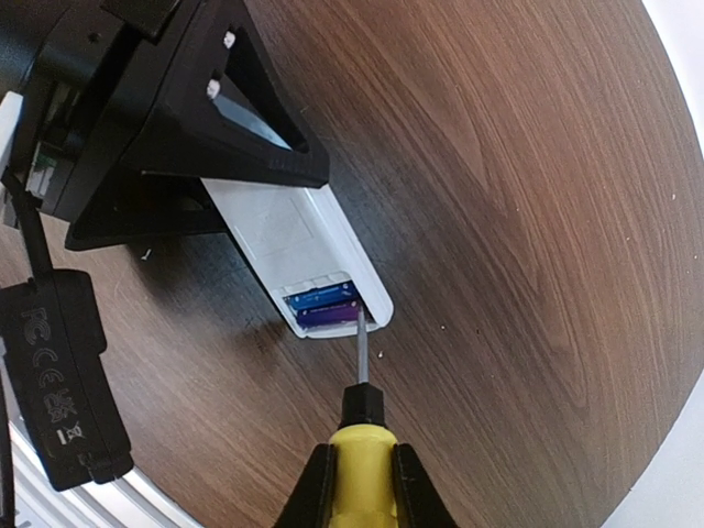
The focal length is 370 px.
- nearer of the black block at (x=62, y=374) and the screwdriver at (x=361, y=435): the black block
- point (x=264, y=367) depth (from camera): 18.4 centimeters
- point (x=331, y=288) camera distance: 15.5 centimeters
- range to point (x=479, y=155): 22.1 centimeters
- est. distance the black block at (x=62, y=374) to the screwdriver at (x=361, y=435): 7.3 centimeters
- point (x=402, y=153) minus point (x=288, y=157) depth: 8.9 centimeters
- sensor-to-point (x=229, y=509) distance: 18.1 centimeters
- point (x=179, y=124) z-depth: 6.7 centimeters
